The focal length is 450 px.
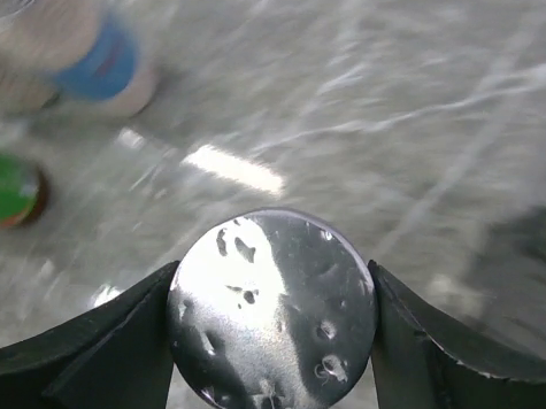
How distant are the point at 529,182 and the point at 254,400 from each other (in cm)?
26.6

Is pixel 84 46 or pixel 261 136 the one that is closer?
pixel 84 46

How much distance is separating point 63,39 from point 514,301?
312 mm

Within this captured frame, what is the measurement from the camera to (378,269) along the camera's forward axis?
5.30 inches

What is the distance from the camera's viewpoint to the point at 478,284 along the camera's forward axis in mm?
299

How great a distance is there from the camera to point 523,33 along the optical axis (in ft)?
1.030

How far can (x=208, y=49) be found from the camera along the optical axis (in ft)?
1.104

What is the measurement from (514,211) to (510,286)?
51mm

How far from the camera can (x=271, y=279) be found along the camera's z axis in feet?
0.412

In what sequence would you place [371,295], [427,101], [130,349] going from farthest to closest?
1. [427,101]
2. [371,295]
3. [130,349]

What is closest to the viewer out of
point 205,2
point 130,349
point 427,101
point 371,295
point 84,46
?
point 130,349

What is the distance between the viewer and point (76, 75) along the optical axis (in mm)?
258

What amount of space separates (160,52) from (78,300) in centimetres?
19.1

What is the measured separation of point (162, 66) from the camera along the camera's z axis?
339 millimetres

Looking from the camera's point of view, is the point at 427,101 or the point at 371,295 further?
the point at 427,101

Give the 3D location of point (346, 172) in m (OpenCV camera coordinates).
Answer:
(0.052, -0.022, 0.316)

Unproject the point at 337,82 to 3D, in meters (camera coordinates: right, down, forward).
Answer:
(0.046, -0.087, 0.324)

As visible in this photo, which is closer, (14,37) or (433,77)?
(14,37)

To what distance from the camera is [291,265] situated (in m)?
0.126

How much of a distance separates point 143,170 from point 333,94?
14.8 cm

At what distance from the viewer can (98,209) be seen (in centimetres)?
33.2

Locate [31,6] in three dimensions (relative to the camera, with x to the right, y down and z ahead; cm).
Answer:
(-10.5, -8.6, 20.2)

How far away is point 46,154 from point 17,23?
0.153 metres
